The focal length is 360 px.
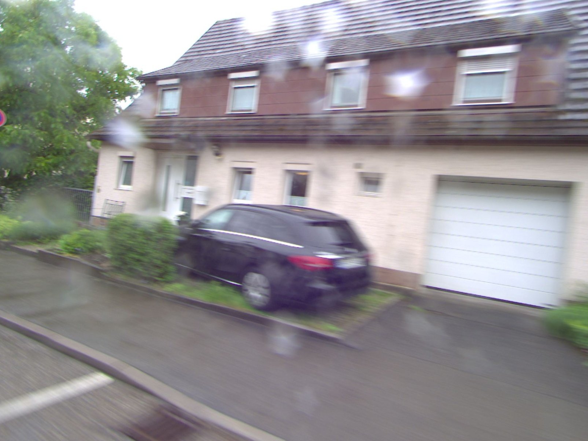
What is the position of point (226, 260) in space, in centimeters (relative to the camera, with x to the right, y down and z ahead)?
(-103, 59, 554)

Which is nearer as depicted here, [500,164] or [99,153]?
[500,164]

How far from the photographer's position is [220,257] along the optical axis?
576 centimetres

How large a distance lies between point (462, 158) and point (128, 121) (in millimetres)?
10369

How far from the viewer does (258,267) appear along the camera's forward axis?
5.11 metres

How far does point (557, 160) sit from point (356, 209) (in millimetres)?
3557

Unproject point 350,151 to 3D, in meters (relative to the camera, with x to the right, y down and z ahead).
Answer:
(1.22, -1.43, 7.92)

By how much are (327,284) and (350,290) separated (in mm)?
461

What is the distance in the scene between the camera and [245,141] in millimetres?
8963

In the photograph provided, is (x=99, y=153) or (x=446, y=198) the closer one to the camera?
(x=446, y=198)

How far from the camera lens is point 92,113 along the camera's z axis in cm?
1518

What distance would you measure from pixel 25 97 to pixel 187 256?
1097 cm

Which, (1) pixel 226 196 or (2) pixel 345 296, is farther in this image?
(1) pixel 226 196

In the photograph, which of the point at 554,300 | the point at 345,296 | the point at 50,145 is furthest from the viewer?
the point at 50,145

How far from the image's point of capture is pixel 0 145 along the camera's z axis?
39.8 feet

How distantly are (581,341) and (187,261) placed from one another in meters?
6.05

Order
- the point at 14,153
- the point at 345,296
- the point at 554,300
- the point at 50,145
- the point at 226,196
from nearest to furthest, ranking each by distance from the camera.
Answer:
the point at 345,296 < the point at 554,300 < the point at 226,196 < the point at 14,153 < the point at 50,145

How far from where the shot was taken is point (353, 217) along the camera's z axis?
7780mm

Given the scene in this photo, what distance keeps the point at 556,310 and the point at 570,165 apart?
2419 mm

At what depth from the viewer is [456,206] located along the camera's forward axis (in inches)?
288

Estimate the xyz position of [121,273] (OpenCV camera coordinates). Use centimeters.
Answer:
(-311, 92, 647)

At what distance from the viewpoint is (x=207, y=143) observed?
9820 mm

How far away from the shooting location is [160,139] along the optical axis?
10.2 meters
